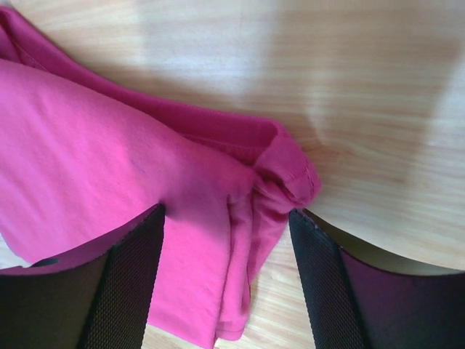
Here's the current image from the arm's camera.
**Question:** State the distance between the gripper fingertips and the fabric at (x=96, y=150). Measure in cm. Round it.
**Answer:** 7 cm.

